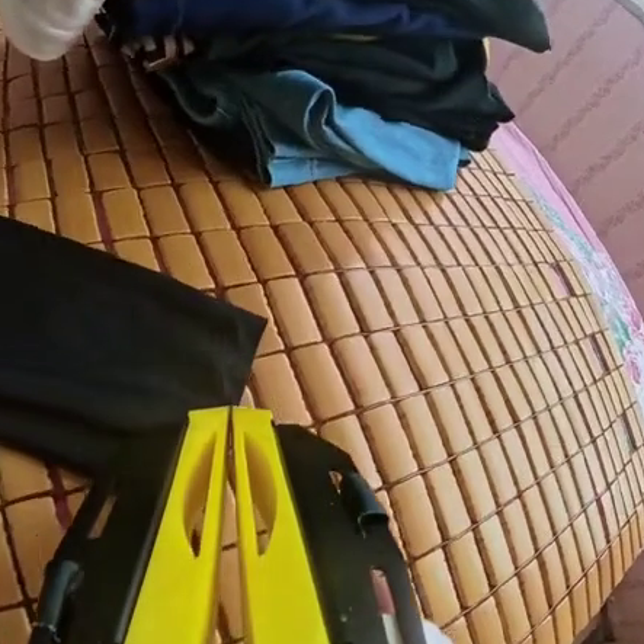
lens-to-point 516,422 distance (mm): 236
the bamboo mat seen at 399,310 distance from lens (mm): 230
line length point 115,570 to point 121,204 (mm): 184
